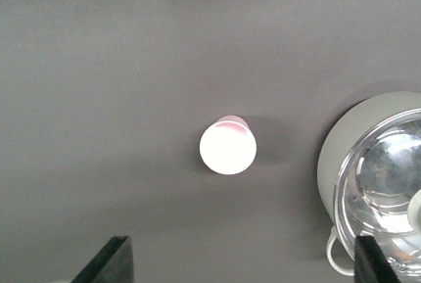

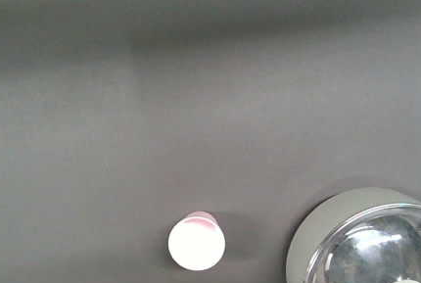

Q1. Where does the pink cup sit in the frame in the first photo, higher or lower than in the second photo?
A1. higher

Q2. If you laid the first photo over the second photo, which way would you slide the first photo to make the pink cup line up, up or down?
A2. down

